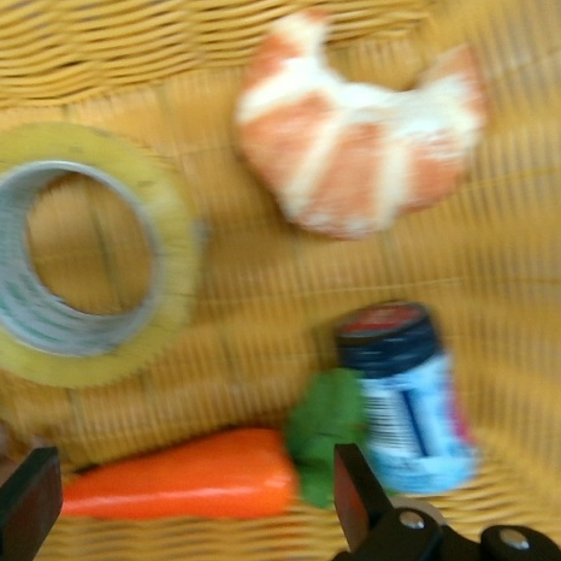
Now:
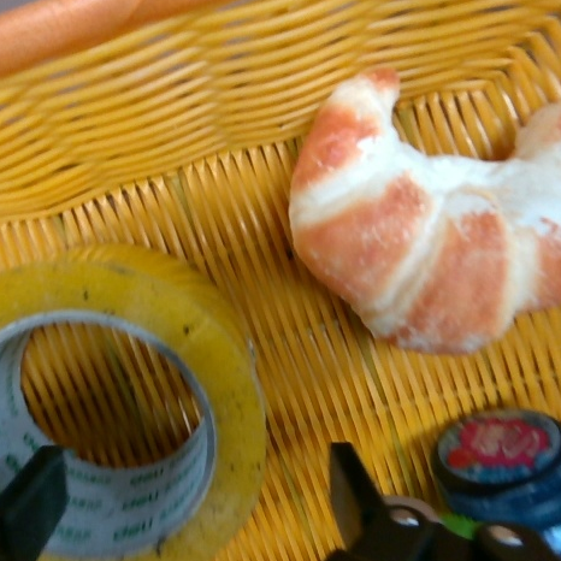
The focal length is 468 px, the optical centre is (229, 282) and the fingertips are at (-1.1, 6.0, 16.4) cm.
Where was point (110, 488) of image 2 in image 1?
[83, 322]
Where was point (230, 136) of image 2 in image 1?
[202, 54]
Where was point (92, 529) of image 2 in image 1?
[65, 339]
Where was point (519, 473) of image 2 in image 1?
[388, 334]
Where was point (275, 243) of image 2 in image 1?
[230, 148]
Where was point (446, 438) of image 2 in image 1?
[345, 320]
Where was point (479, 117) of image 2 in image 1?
[401, 61]
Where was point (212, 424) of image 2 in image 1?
[158, 258]
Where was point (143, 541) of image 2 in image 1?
[101, 347]
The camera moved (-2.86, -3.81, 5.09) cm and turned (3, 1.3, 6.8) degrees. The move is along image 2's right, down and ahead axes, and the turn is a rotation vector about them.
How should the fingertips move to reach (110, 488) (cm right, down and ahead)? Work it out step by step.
Match in image 1: (83, 322)
Lens distortion: small
Corrected for the turn = (83, 322) rotated by (-3, -1.3, -6.8) degrees = (78, 365)
Shift in y = 365 - 488 = -123 px
Pixels from centre = 365 - 282 = 83 px
Depth = (focal length × move down - pixels from centre × move ahead) / shift = (468 × (-3.81) - 83 × 5.09) / (-123) = (-1783.08 - 422.47) / (-123) = -2205.55 / (-123) = 17.9 cm
Right of the camera = (x - centre x) × depth / focal length = (110 - 229) × 17.9 / 468 = -4.6 cm
Down from the camera = (y - centre y) × depth / focal length = (488 - 282) × 17.9 / 468 = 7.9 cm
From the fingertips = (right, down, depth) - fingertips = (-4.6, 7.9, 17.9) - (-1.1, 6.0, 16.4) = (-3.5, 1.9, 1.5) cm
Would closing now pinch that exact spot? no
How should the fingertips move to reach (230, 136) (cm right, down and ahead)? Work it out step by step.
Match in image 1: (202, 54)
Lens distortion: small
Corrected for the turn = (202, 54) rotated by (-3, -1.3, -6.8) degrees = (167, 88)
Shift in x = 167 - 230 = -63 px
Pixels from centre = 167 - 229 = -62 px
Depth = (focal length × move right - pixels from centre × move ahead) / shift = (468 × (-2.86) - (-62) × 5.09) / (-63) = (-1338.48 - (-315.58)) / (-63) = -1022.9 / (-63) = 16.2 cm
Right of the camera = (x - centre x) × depth / focal length = (230 - 229) × 16.2 / 468 = 0.0 cm
Down from the camera = (y - centre y) × depth / focal length = (136 - 282) × 16.2 / 468 = -5.1 cm
From the fingertips = (right, down, depth) - fingertips = (0.0, -5.1, 16.2) - (-1.1, 6.0, 16.4) = (1.1, -11.1, -0.2) cm
Would closing now pinch that exact spot? no
